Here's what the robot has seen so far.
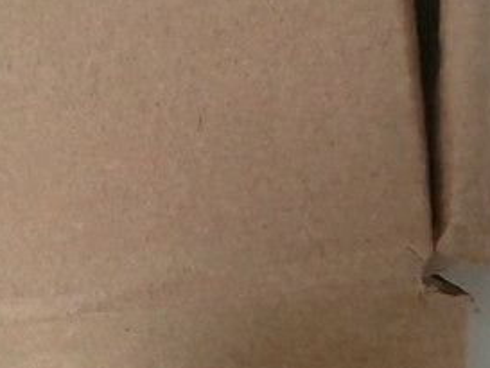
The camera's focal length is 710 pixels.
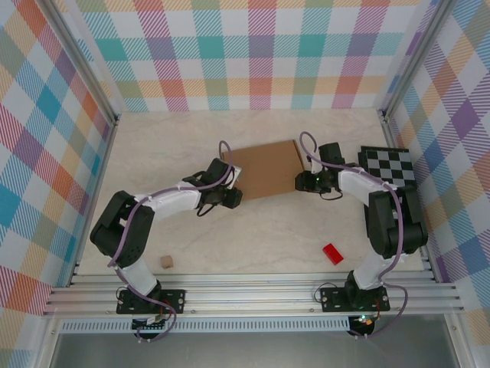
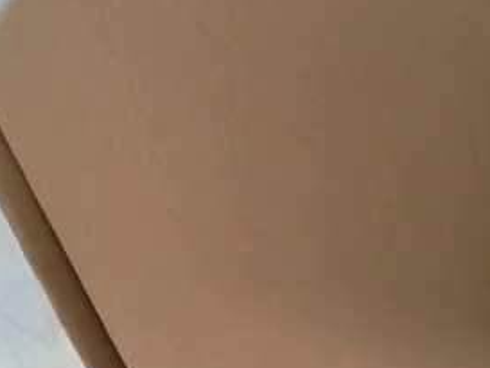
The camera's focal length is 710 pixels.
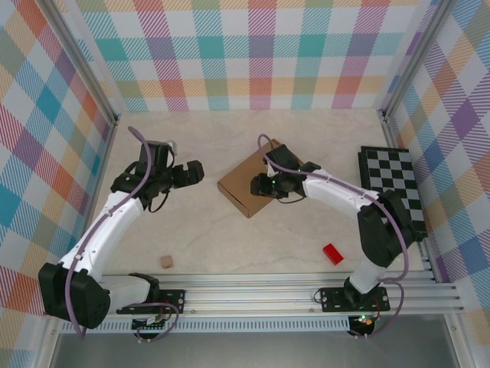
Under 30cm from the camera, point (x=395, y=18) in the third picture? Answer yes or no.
yes
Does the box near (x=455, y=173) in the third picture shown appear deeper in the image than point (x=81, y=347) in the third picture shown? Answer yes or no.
no
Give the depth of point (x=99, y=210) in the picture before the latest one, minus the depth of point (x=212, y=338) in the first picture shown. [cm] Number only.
7.3
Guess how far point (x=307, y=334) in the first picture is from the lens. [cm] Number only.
8.6
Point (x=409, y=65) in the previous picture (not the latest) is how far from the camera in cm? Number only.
12.6
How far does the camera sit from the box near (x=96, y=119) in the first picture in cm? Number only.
11.2
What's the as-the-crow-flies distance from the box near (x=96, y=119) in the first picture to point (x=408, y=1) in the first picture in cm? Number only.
5.0
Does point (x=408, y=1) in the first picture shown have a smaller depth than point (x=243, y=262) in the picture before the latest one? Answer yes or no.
yes
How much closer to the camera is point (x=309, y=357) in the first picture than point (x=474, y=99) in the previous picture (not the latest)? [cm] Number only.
3.3
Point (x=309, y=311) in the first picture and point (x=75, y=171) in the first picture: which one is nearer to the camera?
point (x=309, y=311) in the first picture
